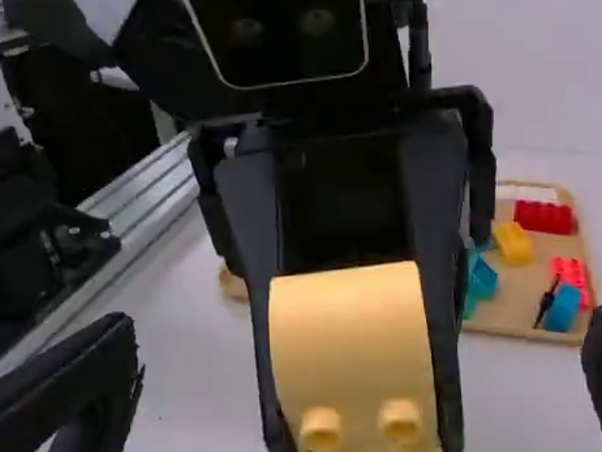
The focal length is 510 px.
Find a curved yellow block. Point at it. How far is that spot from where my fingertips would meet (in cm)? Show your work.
Where the fingertips would meet: pixel (363, 337), depth ≈ 9.5 cm
Curved yellow block: pixel (349, 345), depth ≈ 10.1 cm
Forward = object depth - fingertip depth = 10.1 - 9.5 = 0.6 cm
Right of the fingertips ≈ -0.3 cm
Down from the fingertips ≈ 0.4 cm
Total distance = √(forward² + right² + down²) = √(0.6² + (-0.3)² + 0.4²) = 0.8 cm
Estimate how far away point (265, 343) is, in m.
0.113
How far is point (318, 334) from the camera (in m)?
0.102
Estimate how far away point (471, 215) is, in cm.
18.9
